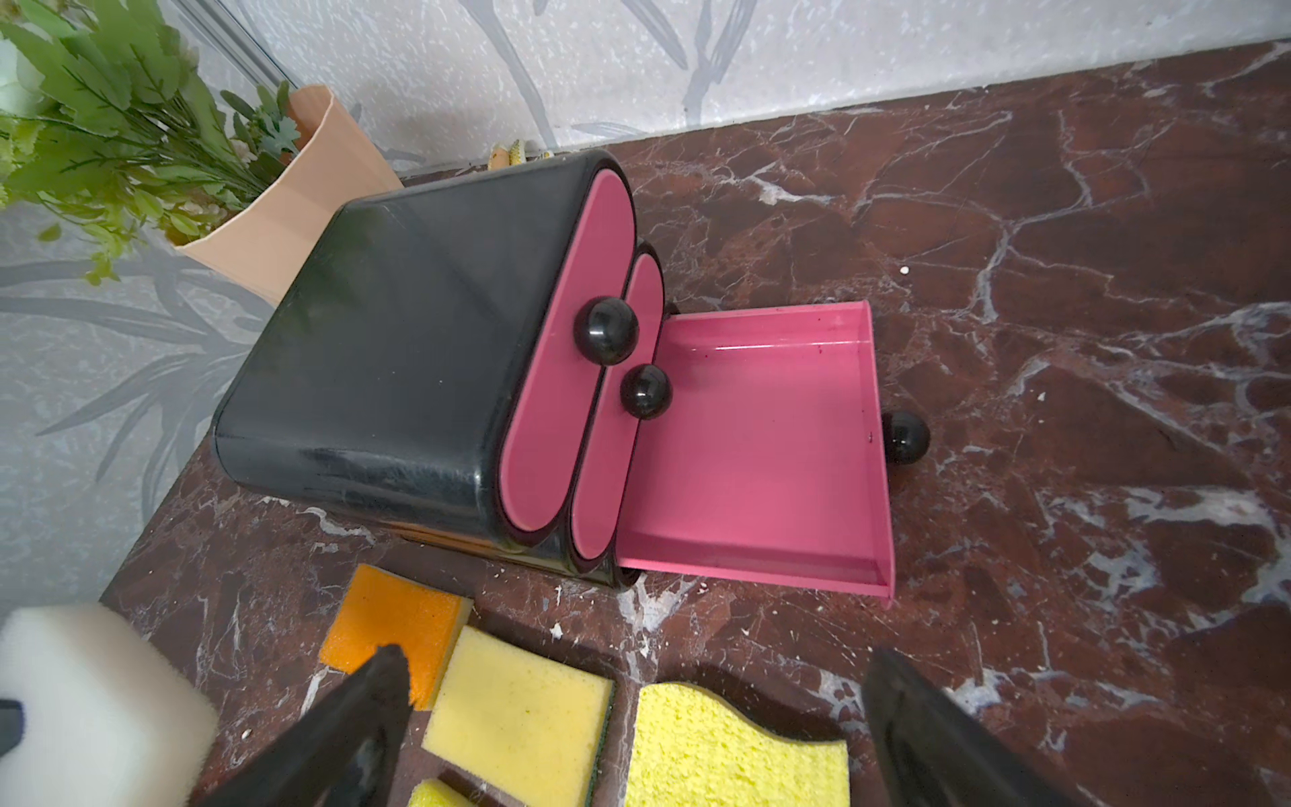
Question: In top-left-origin pixel coordinates, would checking whether the y of the yellow sponge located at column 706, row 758 exceeds the y of the black knob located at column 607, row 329 return true?
Answer: yes

Question: For a loop over y counting down from height-1 in top-left-origin pixel coordinates, which is reached first, the black knob or the yellow sponge?
Answer: the yellow sponge

